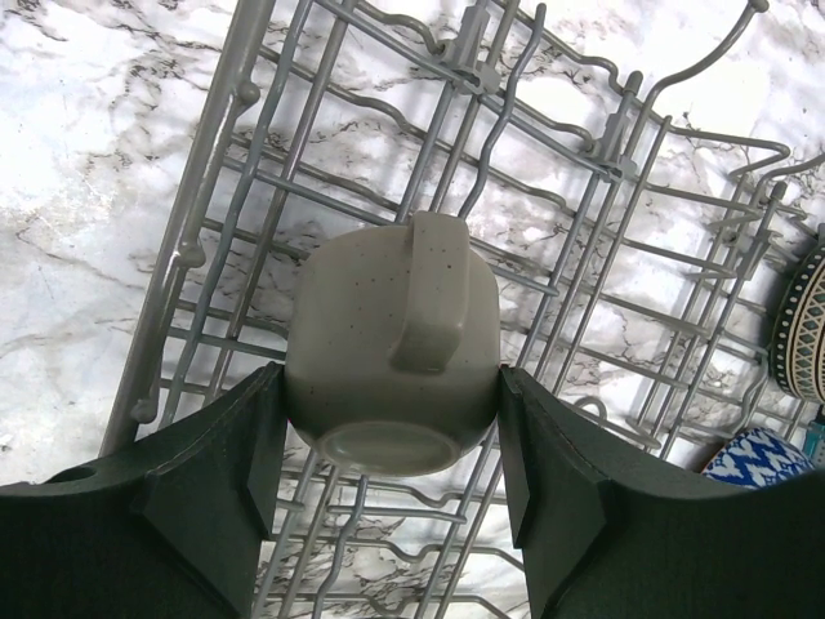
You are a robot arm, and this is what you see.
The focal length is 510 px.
Q: Looking at the gripper, is the blue-white patterned bowl at x=757, y=461 off to its left or its right?
A: Should be right.
Q: After a 1 in push forward along its pointing axis, is the end effector still shy of the blue-white patterned bowl at x=757, y=461?
A: Yes.
